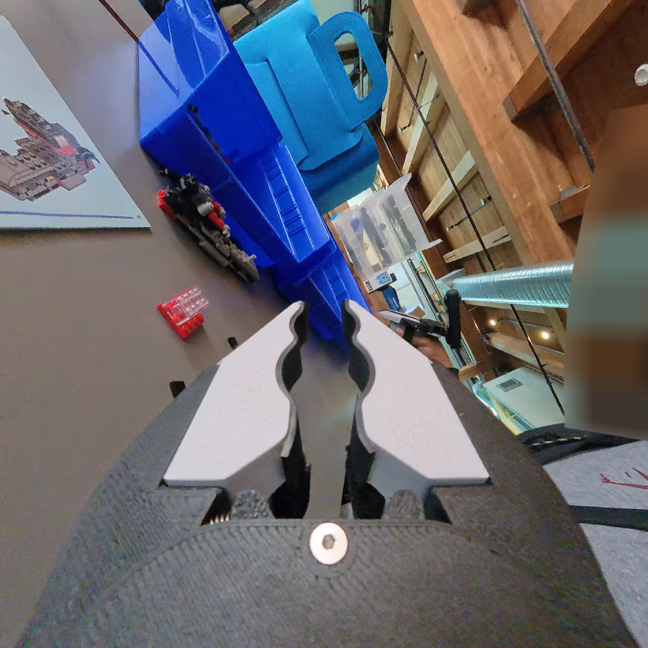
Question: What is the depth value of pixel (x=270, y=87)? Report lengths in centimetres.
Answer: Approx. 60.7 centimetres

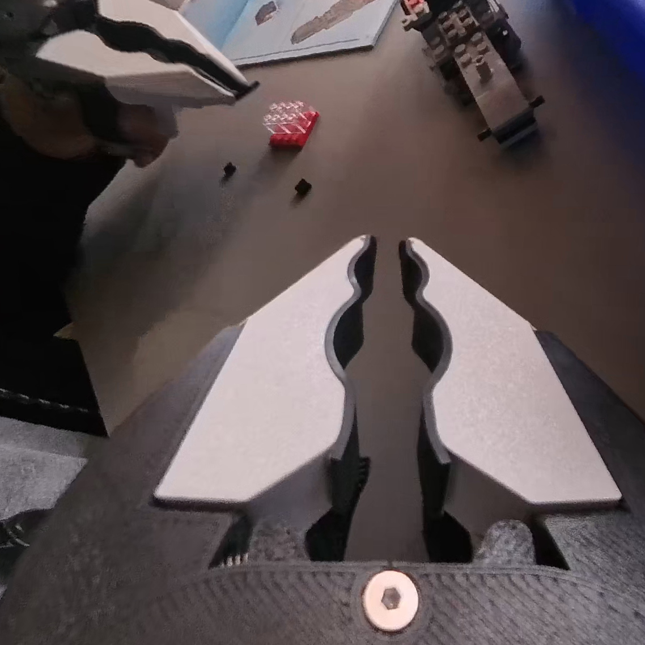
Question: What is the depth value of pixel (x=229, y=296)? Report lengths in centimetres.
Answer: Approx. 26.6 centimetres

